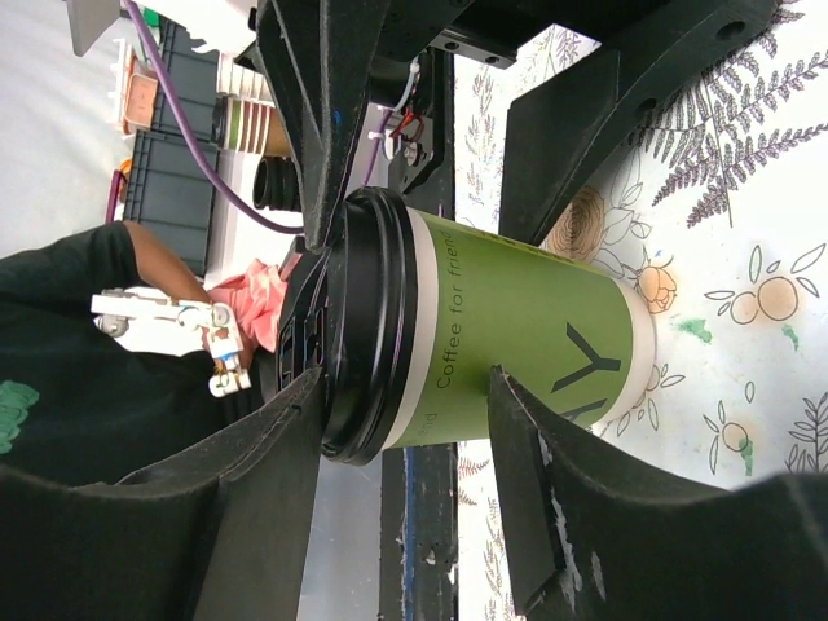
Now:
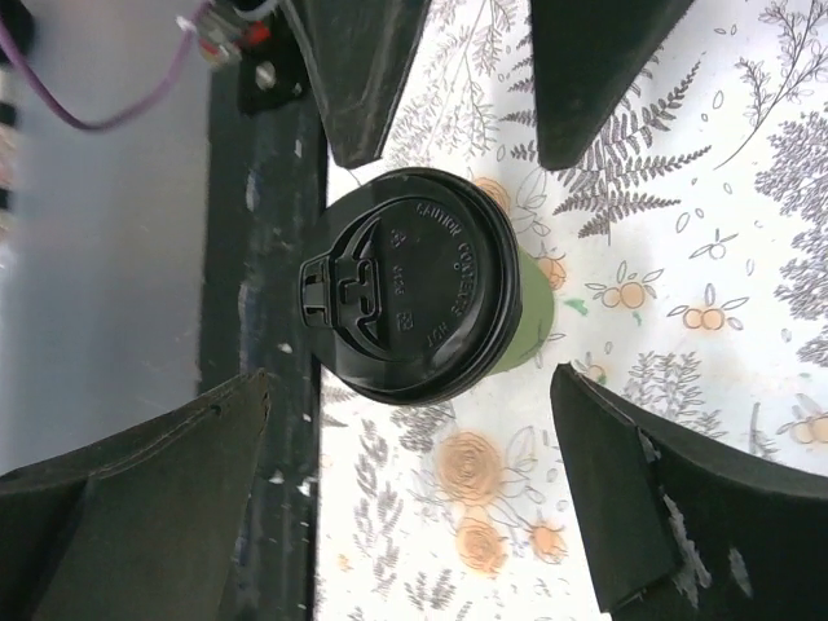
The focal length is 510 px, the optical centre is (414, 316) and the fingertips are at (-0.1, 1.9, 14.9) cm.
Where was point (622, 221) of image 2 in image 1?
[747, 184]
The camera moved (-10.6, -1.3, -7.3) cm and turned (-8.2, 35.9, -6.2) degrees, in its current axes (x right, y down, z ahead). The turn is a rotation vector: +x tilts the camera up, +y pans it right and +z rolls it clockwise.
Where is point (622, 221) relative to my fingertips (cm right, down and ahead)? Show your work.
In image 1: (747, 184)
Lens distortion: small
Without the rotation = (747, 184) rotated by (8.2, -35.9, 6.2) degrees = (408, 148)
Parallax in x = 408 - 622 = -214 px
Pixels from centre = 408 - 414 = -6 px
Depth = (focal length · move right - pixels from centre · move ahead) / parallax = (510 · (-10.6) - (-6) · (-7.3)) / (-214) = (-5406 - 43.8) / (-214) = -5449.8 / (-214) = 25.5 cm
Right of the camera = (x - centre x) · depth / focal length = (622 - 414) · 25.5 / 510 = 10.4 cm
Down from the camera = (y - centre y) · depth / focal length = (221 - 316) · 25.5 / 510 = -4.8 cm
Offset = (right, down, depth) - fingertips = (10.4, -4.8, 25.5) - (-0.1, 1.9, 14.9) = (10.5, -6.7, 10.6) cm
Between the fingers? no
